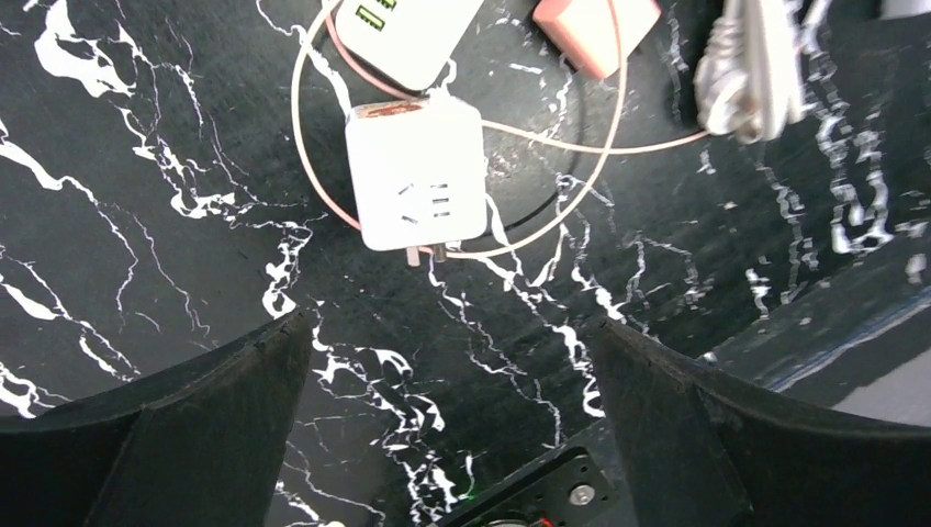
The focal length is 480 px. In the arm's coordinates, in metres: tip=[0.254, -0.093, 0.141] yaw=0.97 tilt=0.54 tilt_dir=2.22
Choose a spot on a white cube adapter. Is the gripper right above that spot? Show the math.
White cube adapter: at (415, 148)
Spot straight below the gripper: (421, 251)
Gap right in the image: about -0.002 m
Gap up in the image: about 0.045 m
Image right, in the arm's axes = (cos(yaw), sin(yaw)) = (cos(0.97), sin(0.97)) = (0.565, 0.825)
Image up, in the arm's axes = (-sin(yaw), cos(yaw)) = (-0.825, 0.565)
Move = gap right * image right + gap up * image up = -0.002 * (0.565, 0.825) + 0.045 * (-0.825, 0.565) = (-0.038, 0.024) m
New position = tip + move = (0.254, -0.093) + (-0.038, 0.024) = (0.216, -0.069) m
Distance to move = sqrt((-0.038)^2 + 0.024^2) = 0.045 m
Lined up (within 0.02 m)? 0.045 >= 0.02, so no
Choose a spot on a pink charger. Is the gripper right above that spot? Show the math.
Pink charger: at (573, 21)
Spot straight below the gripper: (421, 251)
Gap right in the image: about 0.074 m
Gap up in the image: about 0.098 m
Image right, in the arm's axes = (cos(yaw), sin(yaw)) = (cos(0.97), sin(0.97)) = (0.565, 0.825)
Image up, in the arm's axes = (-sin(yaw), cos(yaw)) = (-0.825, 0.565)
Move = gap right * image right + gap up * image up = 0.074 * (0.565, 0.825) + 0.098 * (-0.825, 0.565) = (-0.039, 0.116) m
New position = tip + move = (0.254, -0.093) + (-0.039, 0.116) = (0.215, 0.023) m
Distance to move = sqrt((-0.039)^2 + 0.116^2) = 0.122 m
Lined up (within 0.02 m)? 0.122 >= 0.02, so no
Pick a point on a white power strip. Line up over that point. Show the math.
White power strip: at (402, 33)
Spot straight below the gripper: (421, 251)
Gap right in the image: about -0.004 m
Gap up in the image: about 0.091 m
Image right, in the arm's axes = (cos(yaw), sin(yaw)) = (cos(0.97), sin(0.97)) = (0.565, 0.825)
Image up, in the arm's axes = (-sin(yaw), cos(yaw)) = (-0.825, 0.565)
Move = gap right * image right + gap up * image up = -0.004 * (0.565, 0.825) + 0.091 * (-0.825, 0.565) = (-0.077, 0.048) m
New position = tip + move = (0.254, -0.093) + (-0.077, 0.048) = (0.177, -0.045) m
Distance to move = sqrt((-0.077)^2 + 0.048^2) = 0.091 m
Lined up already (within 0.02 m)? 0.091 >= 0.02, so no
